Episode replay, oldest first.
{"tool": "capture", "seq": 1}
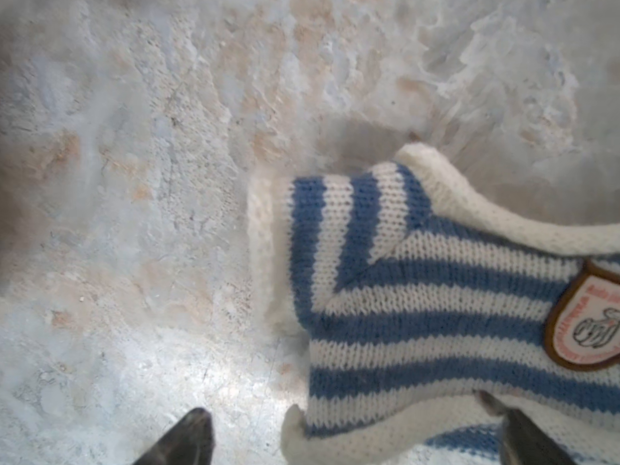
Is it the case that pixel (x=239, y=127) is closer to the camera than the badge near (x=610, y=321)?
Nope.

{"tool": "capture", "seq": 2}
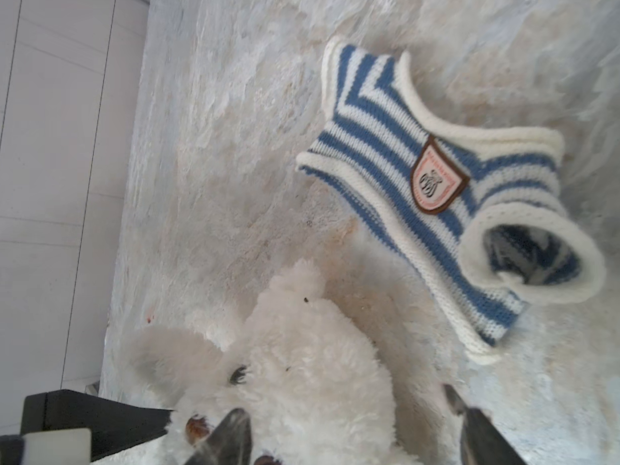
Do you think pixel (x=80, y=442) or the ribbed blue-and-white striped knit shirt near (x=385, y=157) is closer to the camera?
Pixel (x=80, y=442).

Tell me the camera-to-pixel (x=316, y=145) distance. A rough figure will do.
9 in.

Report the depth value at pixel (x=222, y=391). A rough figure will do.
7 in.

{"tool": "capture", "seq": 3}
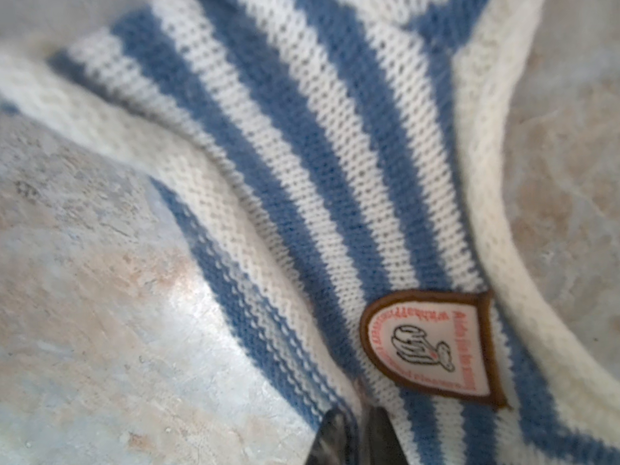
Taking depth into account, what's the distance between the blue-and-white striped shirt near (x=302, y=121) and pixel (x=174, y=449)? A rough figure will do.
5 in.

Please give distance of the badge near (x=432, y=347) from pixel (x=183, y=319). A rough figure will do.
3 in.

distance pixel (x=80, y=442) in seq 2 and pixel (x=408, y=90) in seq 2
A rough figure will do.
8 in.

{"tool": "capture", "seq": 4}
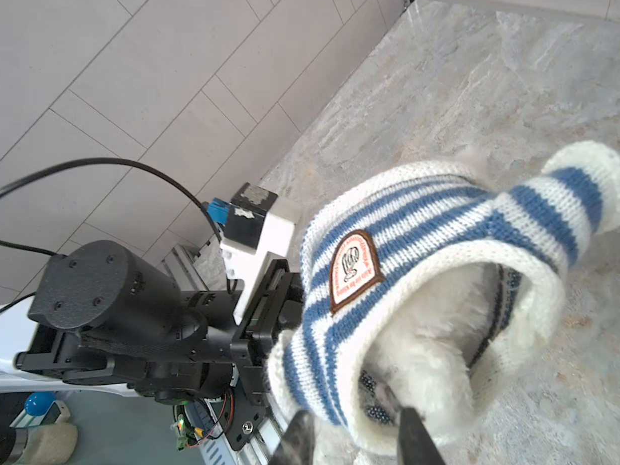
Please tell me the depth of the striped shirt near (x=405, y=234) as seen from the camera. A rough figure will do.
6 in.

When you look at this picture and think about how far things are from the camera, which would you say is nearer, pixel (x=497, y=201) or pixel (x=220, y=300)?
Pixel (x=497, y=201).

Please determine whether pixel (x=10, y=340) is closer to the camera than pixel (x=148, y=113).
Yep.

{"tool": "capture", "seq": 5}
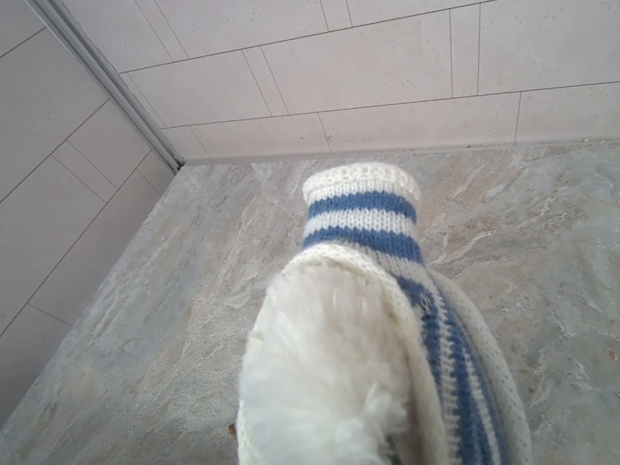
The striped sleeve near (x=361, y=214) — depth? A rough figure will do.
5 in.

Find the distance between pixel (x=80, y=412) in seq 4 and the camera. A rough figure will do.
27 in.

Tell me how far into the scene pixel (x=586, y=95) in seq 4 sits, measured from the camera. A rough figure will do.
17 in.

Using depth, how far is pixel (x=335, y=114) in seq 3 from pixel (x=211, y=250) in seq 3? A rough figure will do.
2 in.

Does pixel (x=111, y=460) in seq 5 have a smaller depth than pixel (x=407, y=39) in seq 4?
Yep.

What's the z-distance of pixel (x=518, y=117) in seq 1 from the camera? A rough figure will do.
4 in.

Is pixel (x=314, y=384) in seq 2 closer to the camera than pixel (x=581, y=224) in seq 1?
Nope.

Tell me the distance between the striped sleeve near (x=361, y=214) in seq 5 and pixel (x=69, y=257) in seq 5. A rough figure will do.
29 in.

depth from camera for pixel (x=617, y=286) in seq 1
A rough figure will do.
4 in.

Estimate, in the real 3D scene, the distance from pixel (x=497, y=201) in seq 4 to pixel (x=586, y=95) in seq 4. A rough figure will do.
19 in.

